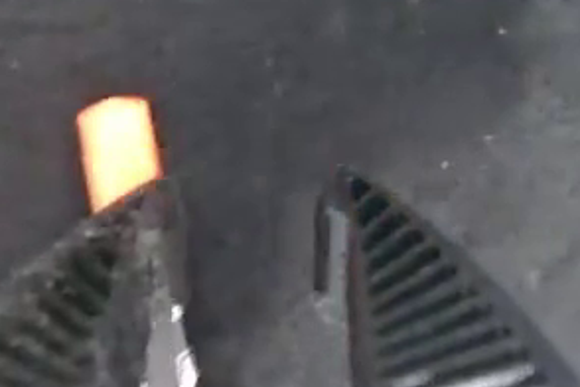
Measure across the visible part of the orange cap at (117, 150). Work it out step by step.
True size ≈ 1.0 cm
Edge pixels: (82, 158), (156, 143)
Size in the image = √((156 − 82)² + (158 − 143)²) = 76 px
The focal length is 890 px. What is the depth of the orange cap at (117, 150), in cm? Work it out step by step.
Distance from the camera = focal length × true size / size in the image = 890 × 1.0 / 76 = 11.7 cm
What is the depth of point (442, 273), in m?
0.107
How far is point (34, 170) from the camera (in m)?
0.126
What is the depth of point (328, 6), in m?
0.134
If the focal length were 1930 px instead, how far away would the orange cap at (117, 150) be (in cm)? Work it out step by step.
Distance from the camera = focal length × true size / size in the image = 1930 × 1.0 / 76 = 25.4 cm
